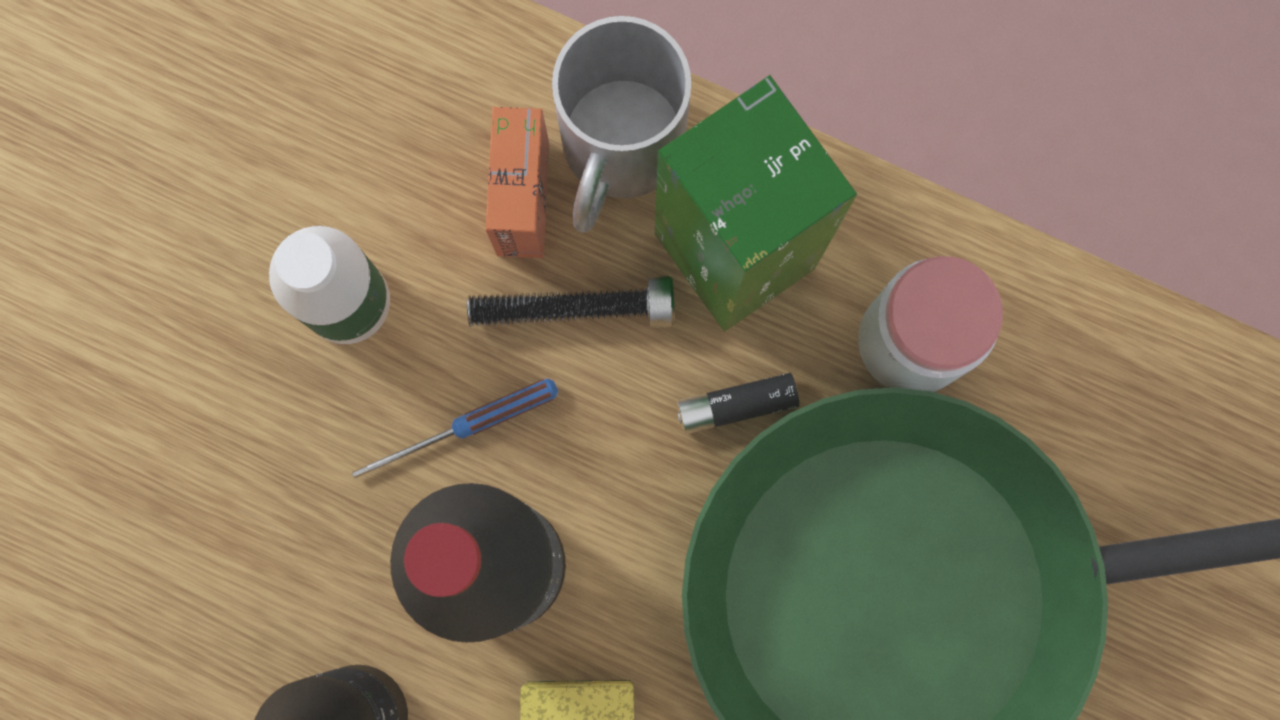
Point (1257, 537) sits ninety-two centimetres from the camera.
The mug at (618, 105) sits one hundred one centimetres from the camera.
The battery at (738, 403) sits ninety-seven centimetres from the camera.
